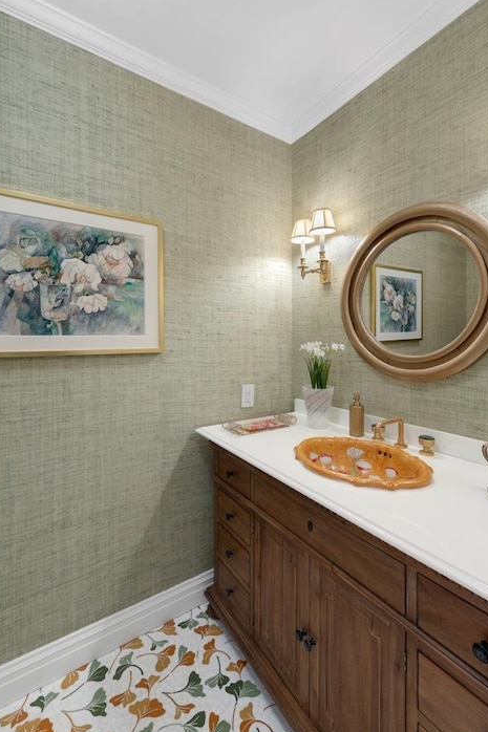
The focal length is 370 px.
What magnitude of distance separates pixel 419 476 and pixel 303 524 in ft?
1.38

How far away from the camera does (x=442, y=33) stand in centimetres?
133

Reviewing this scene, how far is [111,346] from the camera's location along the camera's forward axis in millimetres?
1706

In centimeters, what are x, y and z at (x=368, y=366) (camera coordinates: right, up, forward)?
(61, 1, 175)

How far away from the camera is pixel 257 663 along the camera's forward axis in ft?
5.10

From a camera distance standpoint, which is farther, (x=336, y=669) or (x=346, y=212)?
(x=346, y=212)

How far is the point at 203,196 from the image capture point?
1.89m

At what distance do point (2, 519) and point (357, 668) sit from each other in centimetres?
135

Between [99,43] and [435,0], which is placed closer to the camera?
[435,0]

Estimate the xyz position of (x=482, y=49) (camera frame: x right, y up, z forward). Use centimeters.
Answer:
(87, 116, 122)

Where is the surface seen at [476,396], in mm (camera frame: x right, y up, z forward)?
(865, -109, 1323)

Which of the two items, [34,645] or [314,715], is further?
[34,645]

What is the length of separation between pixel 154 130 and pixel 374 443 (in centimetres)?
175

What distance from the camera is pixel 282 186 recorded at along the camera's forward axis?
7.12 ft

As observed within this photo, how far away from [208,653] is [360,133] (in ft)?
8.20

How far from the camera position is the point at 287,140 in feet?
7.07

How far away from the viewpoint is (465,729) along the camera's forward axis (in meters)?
0.81

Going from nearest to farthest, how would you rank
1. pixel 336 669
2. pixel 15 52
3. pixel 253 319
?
pixel 336 669
pixel 15 52
pixel 253 319

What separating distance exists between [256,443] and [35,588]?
1044 mm

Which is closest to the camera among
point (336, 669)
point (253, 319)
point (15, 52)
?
point (336, 669)

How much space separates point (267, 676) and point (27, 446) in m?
1.27

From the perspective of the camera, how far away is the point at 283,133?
6.98ft

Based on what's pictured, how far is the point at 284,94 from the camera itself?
1880 mm
